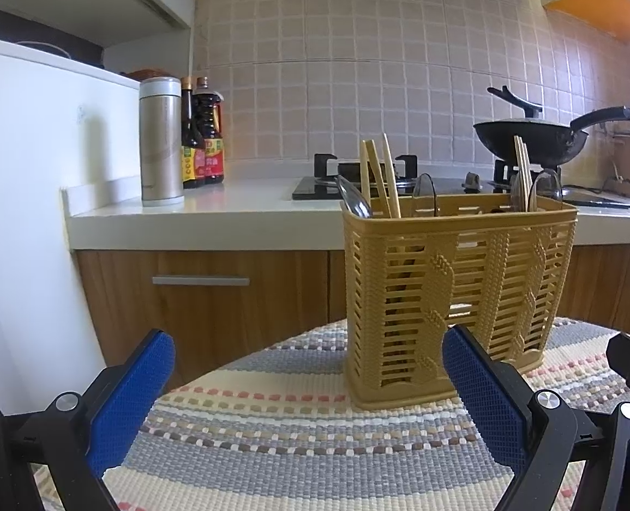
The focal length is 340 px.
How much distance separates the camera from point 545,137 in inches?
22.19

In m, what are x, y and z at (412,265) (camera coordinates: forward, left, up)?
(0.197, -0.059, -0.006)

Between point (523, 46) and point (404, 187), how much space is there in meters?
0.824

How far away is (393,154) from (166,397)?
2.953 feet

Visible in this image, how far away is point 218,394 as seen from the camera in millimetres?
251

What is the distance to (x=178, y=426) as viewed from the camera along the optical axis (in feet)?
0.699

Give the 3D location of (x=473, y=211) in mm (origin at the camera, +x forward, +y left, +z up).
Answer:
(259, -134, 36)

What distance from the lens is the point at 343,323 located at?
0.365 m

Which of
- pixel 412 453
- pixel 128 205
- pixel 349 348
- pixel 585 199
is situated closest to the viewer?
pixel 412 453

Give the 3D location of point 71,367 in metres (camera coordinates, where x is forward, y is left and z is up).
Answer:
(0.404, 0.380, -0.182)

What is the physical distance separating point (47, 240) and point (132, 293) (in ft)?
0.513

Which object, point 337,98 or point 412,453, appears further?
point 337,98

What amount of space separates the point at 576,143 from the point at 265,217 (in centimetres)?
70.0

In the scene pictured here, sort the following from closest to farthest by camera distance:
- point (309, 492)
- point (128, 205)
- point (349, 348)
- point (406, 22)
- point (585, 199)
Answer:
point (309, 492) → point (349, 348) → point (128, 205) → point (585, 199) → point (406, 22)

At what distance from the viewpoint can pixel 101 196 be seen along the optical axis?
49.1 cm

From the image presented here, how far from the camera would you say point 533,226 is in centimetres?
19.5

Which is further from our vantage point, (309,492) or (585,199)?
(585,199)

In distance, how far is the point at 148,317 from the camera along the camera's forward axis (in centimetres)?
46.6

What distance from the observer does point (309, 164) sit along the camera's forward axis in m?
0.959

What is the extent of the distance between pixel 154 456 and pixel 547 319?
32.2cm

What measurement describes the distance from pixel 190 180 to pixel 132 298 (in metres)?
0.358

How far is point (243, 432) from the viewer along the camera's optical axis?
21.3 centimetres

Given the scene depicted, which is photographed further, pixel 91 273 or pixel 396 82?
pixel 396 82
